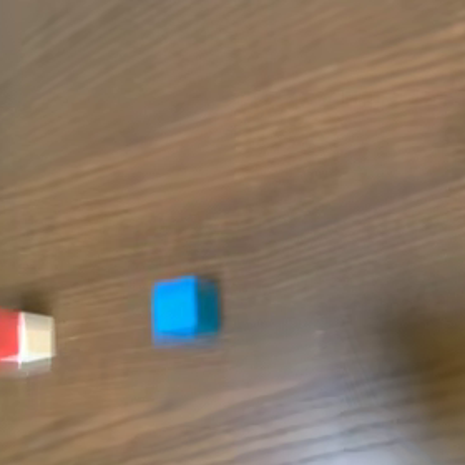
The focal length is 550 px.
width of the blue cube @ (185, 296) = 3.4 cm
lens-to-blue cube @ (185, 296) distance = 27.6 cm
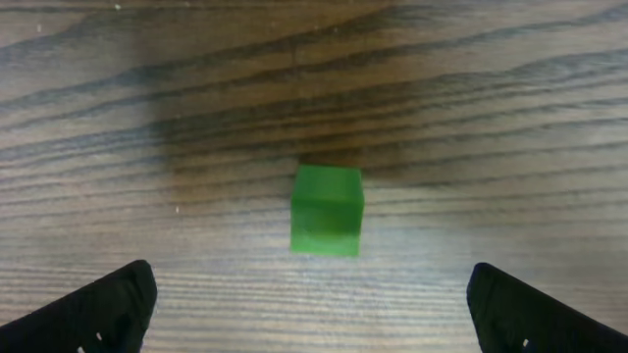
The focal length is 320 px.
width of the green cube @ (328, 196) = 2.5 cm
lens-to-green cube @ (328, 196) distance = 11.4 cm
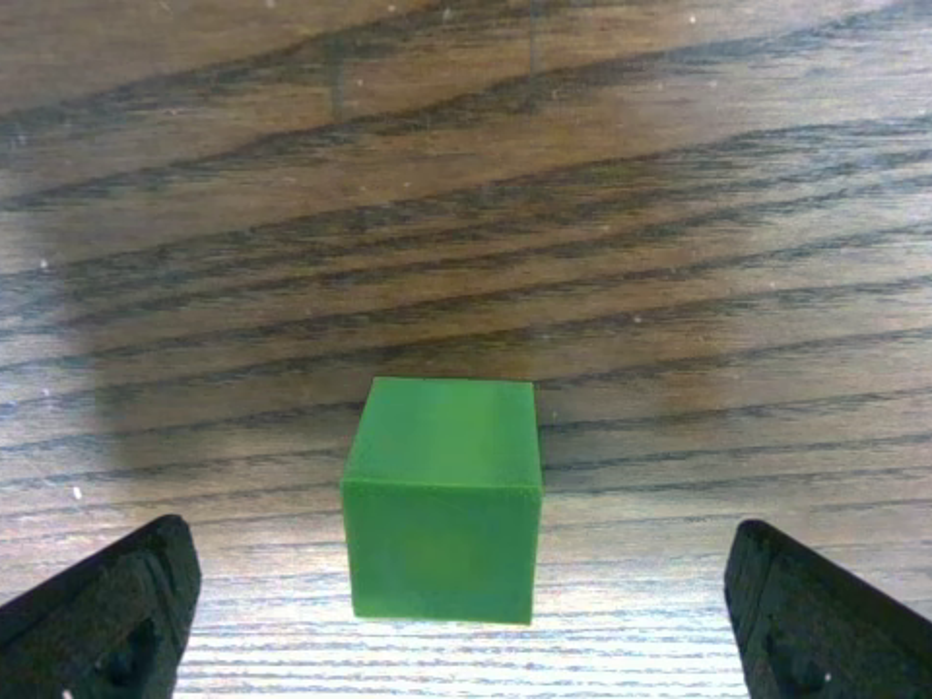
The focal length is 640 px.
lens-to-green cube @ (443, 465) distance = 8.4 cm
